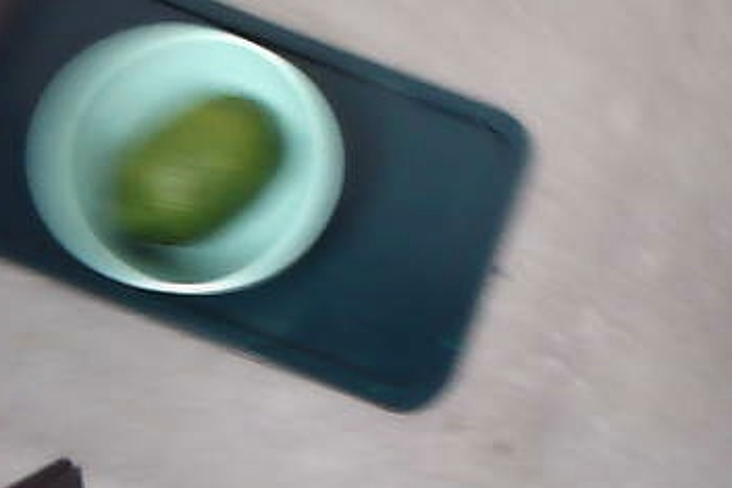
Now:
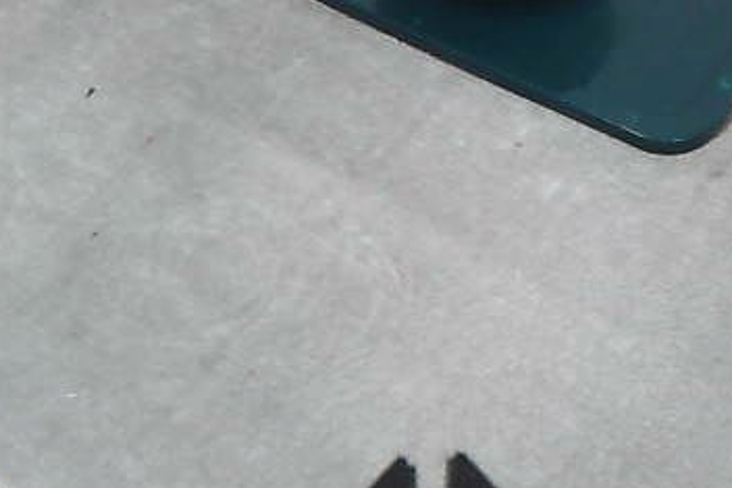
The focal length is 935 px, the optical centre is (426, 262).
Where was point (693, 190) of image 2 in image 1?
[435, 445]
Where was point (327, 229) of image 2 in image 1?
out of view
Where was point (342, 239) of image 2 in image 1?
out of view
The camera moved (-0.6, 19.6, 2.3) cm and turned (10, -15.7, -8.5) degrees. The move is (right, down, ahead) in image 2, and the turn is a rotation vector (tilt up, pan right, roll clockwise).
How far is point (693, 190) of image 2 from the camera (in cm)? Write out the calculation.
Match in image 1: (435, 445)
Lens distortion: small
With the camera's turn undone = (435, 445) rotated by (-10, 15.7, 8.5) degrees = (662, 653)
Parallax in y = 653 - 190 = 463 px
Pixels from centre = 653 - 262 = 391 px
Depth = (focal length · move down - pixels from centre · move ahead) / parallax = (935 · 19.6 - 391 · 2.3) / 463 = (18326 - 899.3) / 463 = 17426.7 / 463 = 37.6 cm
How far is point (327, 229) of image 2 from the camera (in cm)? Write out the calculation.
Match in image 1: out of view, so can't triangulate
Depth by eye ≈ 38.3 cm
